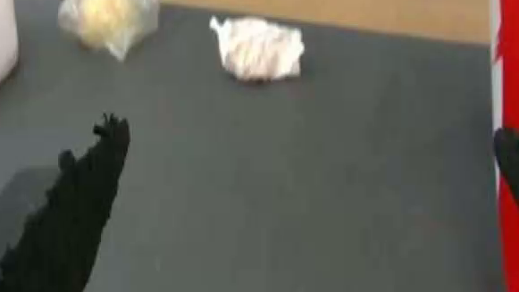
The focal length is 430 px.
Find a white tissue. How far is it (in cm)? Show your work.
Pixel: (259, 51)
Opposite edges: (219, 48), (304, 48)
Apparent size = 304 − 219 = 85 px
Physical size ≈ 8.9 cm
Distance = focal length × physical size / apparent size = 430 × 8.9 / 85 = 45.0 cm
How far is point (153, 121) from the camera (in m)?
0.41
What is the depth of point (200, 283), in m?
0.29
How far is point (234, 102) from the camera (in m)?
0.44
